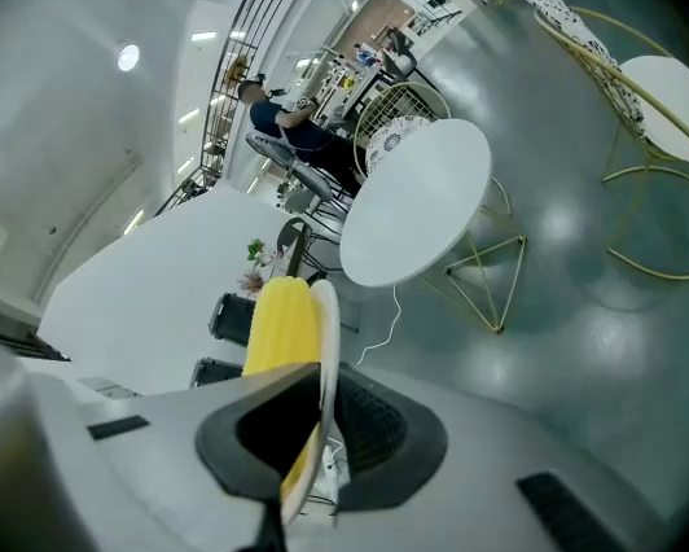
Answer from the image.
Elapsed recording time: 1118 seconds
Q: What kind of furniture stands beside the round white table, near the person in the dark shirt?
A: A gold wire-frame chair
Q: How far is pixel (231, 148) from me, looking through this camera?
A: 13.4 ft
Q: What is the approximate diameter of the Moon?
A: About 3,474 kilometres
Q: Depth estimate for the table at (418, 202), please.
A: 1.4 ft
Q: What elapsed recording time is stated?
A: The stated elapsed recording time is 1118 seconds.
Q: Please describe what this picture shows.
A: A tilted wide-angle view from a gripper shows a ridged yellow object and a white object between its dark fingers, with furniture and a person in a bright indoor space behind.
